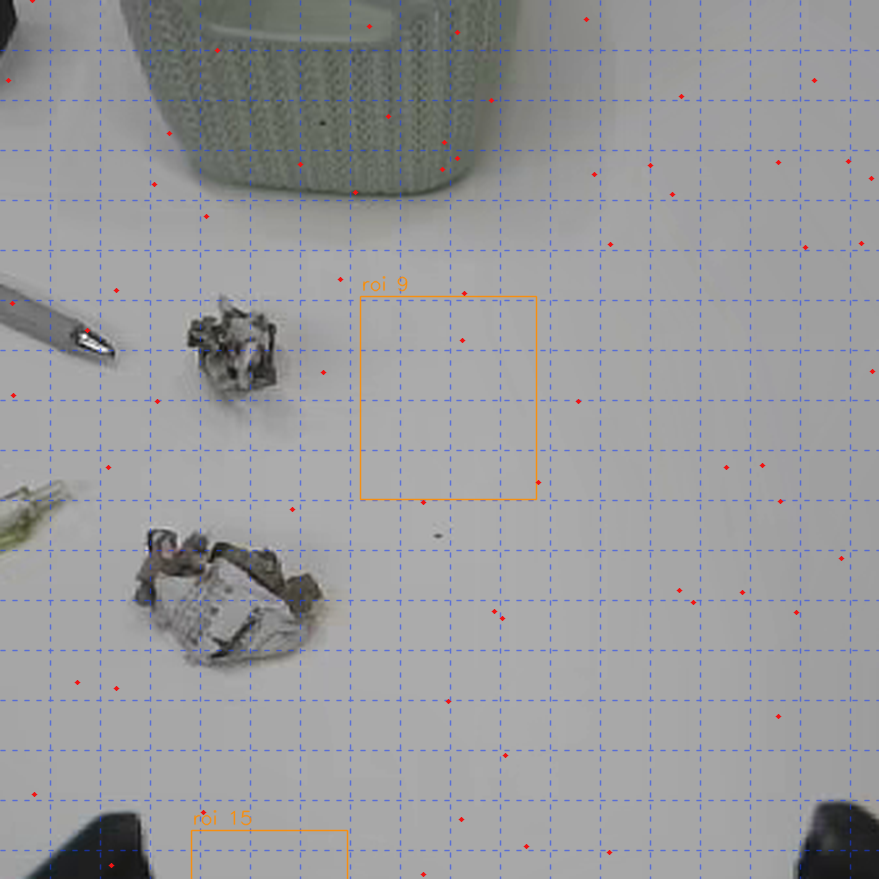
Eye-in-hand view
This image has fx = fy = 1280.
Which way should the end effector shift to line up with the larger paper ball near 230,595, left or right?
left
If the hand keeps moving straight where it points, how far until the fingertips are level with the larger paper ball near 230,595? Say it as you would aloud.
ten inches
